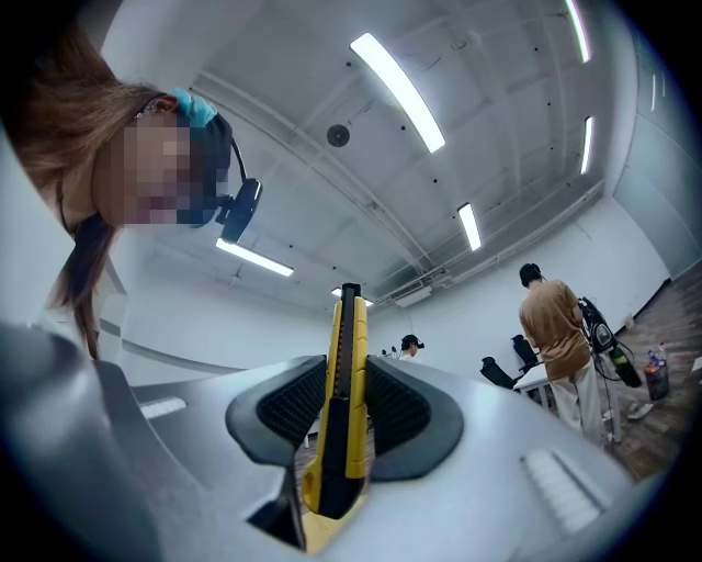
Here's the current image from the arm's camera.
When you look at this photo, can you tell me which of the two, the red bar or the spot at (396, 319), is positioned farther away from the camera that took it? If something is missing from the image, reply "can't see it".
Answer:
can't see it
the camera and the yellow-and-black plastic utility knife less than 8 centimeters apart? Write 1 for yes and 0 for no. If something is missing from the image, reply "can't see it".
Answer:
0
